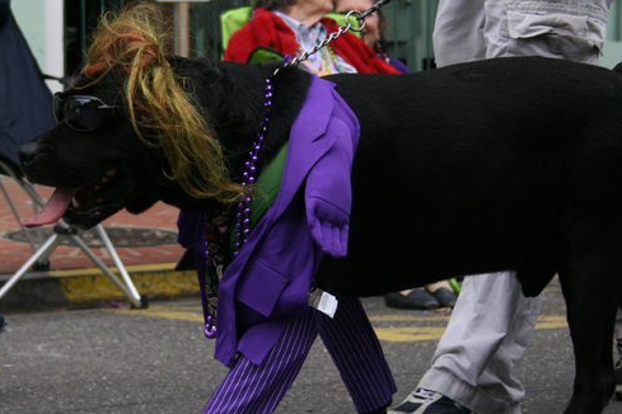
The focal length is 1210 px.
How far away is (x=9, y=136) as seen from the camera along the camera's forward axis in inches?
230

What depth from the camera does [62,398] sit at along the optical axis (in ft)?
12.6

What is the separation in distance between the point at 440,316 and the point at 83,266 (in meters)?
1.86

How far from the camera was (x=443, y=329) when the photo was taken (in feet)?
16.5

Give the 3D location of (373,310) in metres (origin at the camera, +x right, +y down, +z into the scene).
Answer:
(0.29, 0.48, 5.67)

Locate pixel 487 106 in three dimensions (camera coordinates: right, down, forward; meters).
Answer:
(0.42, -0.24, 2.89)

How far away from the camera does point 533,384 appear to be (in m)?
4.01

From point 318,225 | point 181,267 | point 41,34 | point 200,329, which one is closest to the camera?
point 318,225

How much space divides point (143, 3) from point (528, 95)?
0.94 meters

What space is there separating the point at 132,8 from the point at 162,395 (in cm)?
156

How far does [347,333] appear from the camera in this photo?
10.1ft

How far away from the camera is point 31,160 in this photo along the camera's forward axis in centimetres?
258

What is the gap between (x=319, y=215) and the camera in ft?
8.34

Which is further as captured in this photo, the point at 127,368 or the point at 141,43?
the point at 127,368

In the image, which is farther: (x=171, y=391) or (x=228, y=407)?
(x=171, y=391)

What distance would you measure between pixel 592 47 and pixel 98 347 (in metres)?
2.26

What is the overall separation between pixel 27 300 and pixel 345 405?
2391mm

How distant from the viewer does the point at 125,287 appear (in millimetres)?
5577

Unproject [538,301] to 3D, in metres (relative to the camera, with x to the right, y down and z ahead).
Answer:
(0.65, 0.27, 3.51)

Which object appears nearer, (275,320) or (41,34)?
(275,320)

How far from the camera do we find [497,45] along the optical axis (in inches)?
137

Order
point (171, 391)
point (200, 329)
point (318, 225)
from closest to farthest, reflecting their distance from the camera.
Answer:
point (318, 225), point (171, 391), point (200, 329)

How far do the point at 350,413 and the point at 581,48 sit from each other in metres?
1.26
